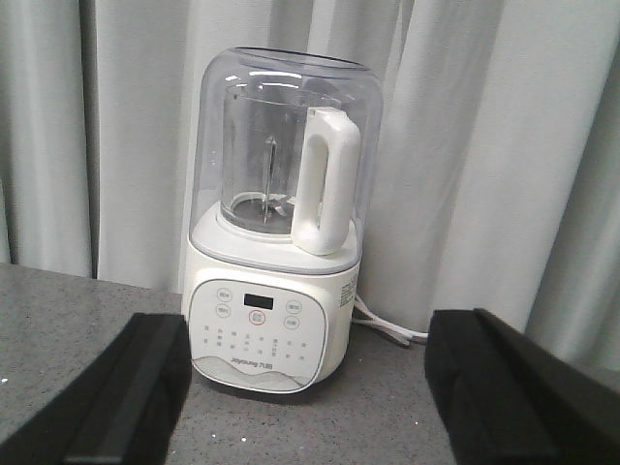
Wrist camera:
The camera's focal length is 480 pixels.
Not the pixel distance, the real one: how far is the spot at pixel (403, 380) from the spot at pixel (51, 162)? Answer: 55.7 centimetres
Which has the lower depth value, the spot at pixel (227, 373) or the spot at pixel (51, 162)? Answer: the spot at pixel (227, 373)
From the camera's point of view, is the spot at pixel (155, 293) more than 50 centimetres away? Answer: yes
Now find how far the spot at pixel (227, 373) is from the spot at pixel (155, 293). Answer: 24.4 centimetres
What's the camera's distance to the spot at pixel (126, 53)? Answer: 60.7 centimetres
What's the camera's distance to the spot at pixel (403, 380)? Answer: 60.4 centimetres
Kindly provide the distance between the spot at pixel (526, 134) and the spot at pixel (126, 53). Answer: 51.3 centimetres
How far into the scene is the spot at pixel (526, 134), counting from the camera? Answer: 60.7 centimetres
